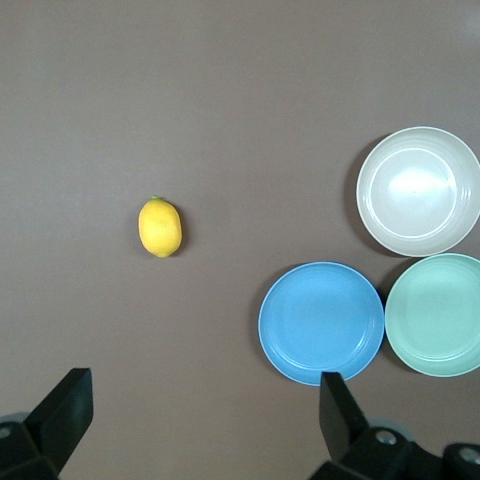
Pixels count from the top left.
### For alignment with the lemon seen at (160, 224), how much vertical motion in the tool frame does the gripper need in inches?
2.2 in up

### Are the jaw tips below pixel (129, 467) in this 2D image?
no

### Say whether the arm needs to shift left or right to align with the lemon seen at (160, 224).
left

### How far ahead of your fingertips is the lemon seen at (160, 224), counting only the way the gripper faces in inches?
approximately 15.8 in

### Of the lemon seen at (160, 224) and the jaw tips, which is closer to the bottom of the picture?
the jaw tips

